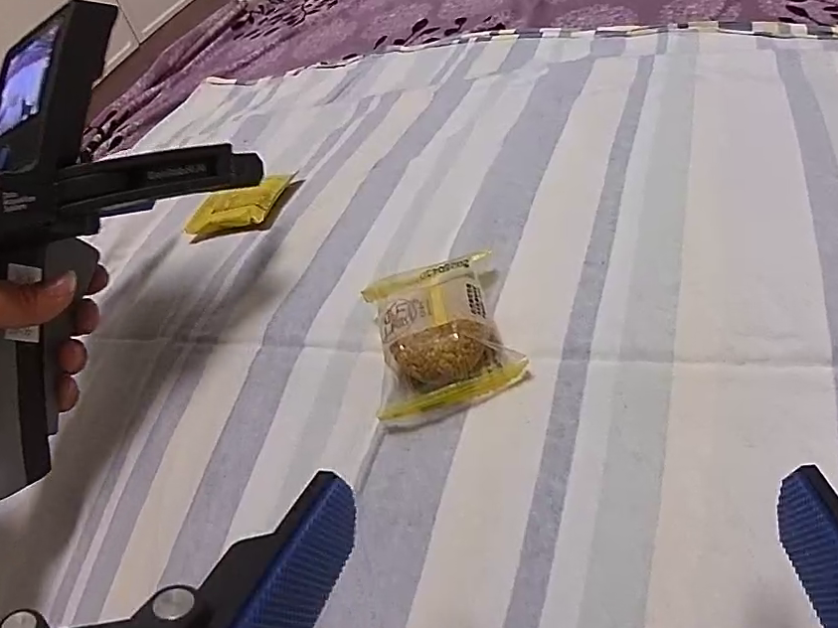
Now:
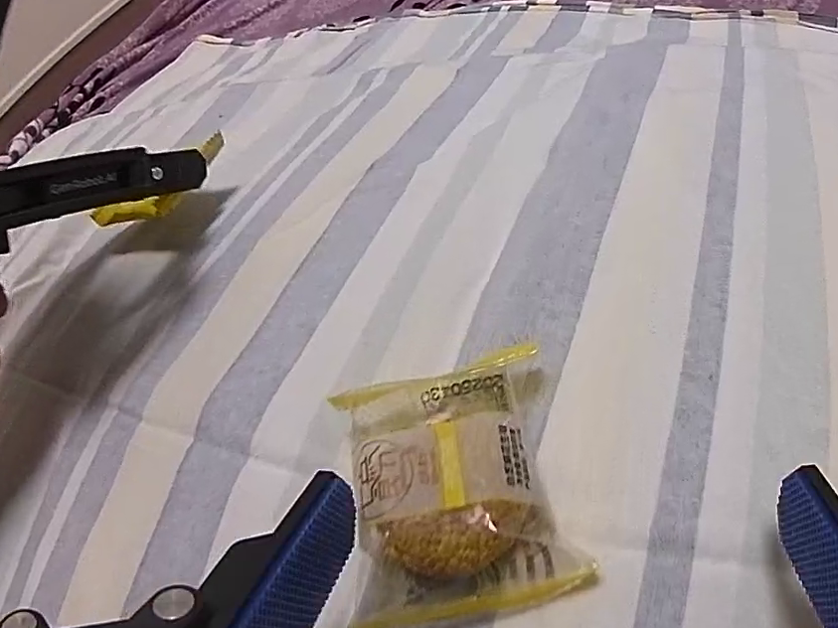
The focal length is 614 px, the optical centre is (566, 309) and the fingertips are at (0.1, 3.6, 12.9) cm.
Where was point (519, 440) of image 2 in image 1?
[479, 295]
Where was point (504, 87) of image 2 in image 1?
[471, 102]
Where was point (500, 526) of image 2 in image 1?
[470, 338]
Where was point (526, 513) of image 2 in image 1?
[484, 332]
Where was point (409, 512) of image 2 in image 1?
[414, 330]
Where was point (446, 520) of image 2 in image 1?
[436, 334]
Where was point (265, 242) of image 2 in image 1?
[301, 221]
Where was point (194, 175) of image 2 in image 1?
[254, 173]
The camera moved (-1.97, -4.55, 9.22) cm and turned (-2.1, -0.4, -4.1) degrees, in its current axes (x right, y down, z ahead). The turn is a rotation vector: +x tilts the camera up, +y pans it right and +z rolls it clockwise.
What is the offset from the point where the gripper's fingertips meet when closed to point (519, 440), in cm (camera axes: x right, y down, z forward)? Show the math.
Match in image 1: (479, 295)
Lens distortion: small
Corrected for the turn = (479, 295) rotated by (2.1, 0.4, 4.1) degrees = (485, 266)
Disparity in y = 266 - 440 = -174 px
Pixels from centre = 266 - 309 = -43 px
Depth = (focal length * move down - pixels from centre * move ahead) / disparity = (614 * (-4.55) - (-43) * 9.22) / (-174) = (-2793.7 - (-396.46)) / (-174) = -2397.24 / (-174) = 13.8 cm
Right of the camera = (x - centre x) * depth / focal length = (519 - 566) * 13.8 / 614 = -1.1 cm
Down from the camera = (y - centre y) * depth / focal length = (440 - 309) * 13.8 / 614 = 2.9 cm
Offset = (right, down, depth) - fingertips = (-1.1, 2.9, 13.8) - (0.1, 3.6, 12.9) = (-1.2, -0.7, 0.9) cm
Between the fingers? maybe
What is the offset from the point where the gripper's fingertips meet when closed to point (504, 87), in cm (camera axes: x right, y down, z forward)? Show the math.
Match in image 1: (471, 102)
Lens distortion: too large to triangulate
Estimated depth ≈ 30.2 cm
Right of the camera ≈ -3.2 cm
Down from the camera ≈ -11.5 cm
Offset = (right, down, depth) - fingertips = (-3.2, -11.5, 30.2) - (0.1, 3.6, 12.9) = (-3.3, -15.1, 17.3) cm
Between the fingers? no
